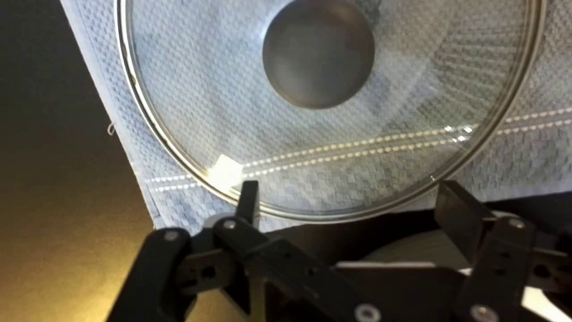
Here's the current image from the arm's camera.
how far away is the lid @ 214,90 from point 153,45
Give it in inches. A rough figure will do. That's roughly 2 inches.
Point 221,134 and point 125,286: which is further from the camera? Probably point 221,134.
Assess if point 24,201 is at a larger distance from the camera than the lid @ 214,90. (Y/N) Y.
